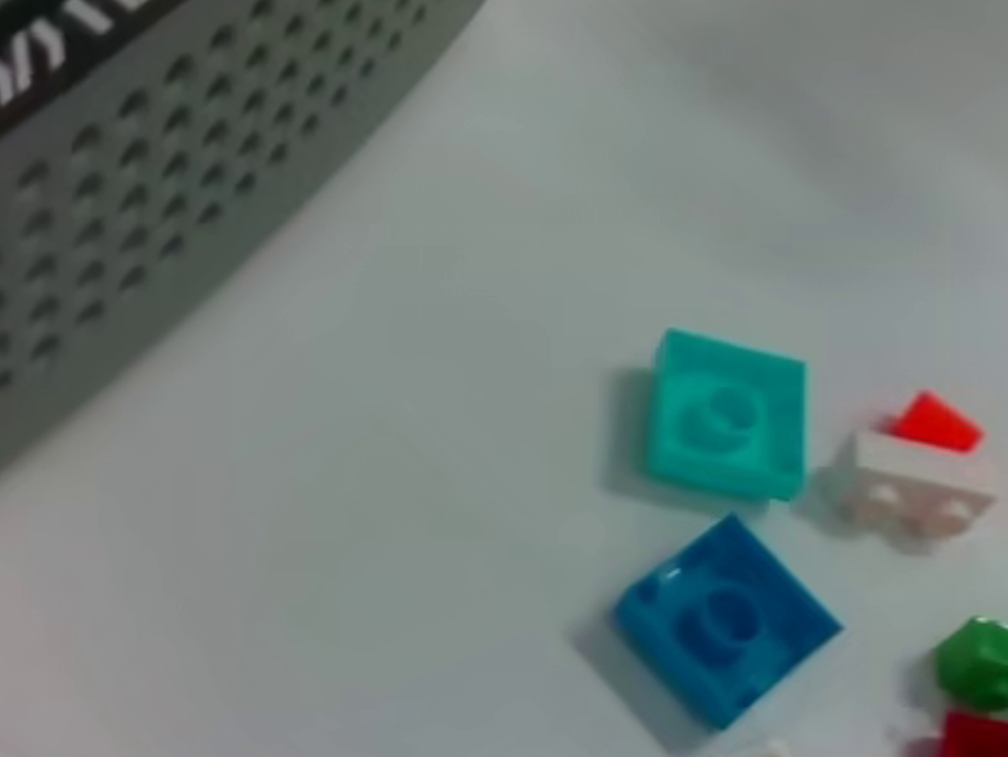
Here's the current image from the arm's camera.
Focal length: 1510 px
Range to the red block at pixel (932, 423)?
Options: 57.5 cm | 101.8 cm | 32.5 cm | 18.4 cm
32.5 cm
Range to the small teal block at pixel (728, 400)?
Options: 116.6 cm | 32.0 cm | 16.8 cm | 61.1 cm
32.0 cm
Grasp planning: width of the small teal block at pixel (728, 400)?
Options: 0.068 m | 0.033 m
0.033 m
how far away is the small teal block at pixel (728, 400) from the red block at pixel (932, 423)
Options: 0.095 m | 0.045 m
0.045 m
